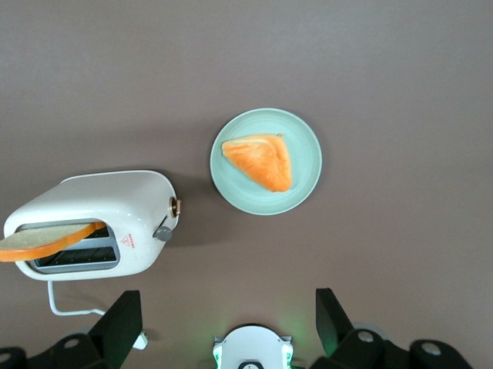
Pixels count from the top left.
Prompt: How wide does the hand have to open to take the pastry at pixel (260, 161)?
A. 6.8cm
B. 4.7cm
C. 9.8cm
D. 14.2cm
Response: C

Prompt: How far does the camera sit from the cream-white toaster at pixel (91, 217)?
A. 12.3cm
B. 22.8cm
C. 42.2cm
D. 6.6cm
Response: C

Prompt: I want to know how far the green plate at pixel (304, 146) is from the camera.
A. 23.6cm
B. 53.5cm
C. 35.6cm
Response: B

